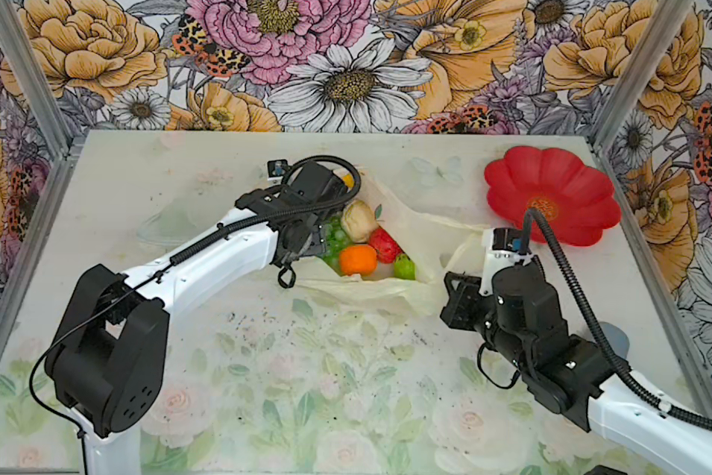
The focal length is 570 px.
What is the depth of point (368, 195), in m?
0.961
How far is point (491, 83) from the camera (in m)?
1.177
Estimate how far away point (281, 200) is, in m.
0.675
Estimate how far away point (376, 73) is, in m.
1.149
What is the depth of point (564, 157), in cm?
115.4
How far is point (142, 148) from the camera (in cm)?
123.9
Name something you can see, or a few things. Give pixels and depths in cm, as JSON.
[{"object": "red flower-shaped plate", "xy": [574, 200], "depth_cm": 113.7}]
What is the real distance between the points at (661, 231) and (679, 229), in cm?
5.6
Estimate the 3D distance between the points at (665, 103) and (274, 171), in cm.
76.9
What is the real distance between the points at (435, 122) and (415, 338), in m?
0.518
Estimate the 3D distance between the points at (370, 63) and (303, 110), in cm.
17.9
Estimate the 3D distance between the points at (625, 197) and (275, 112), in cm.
76.7
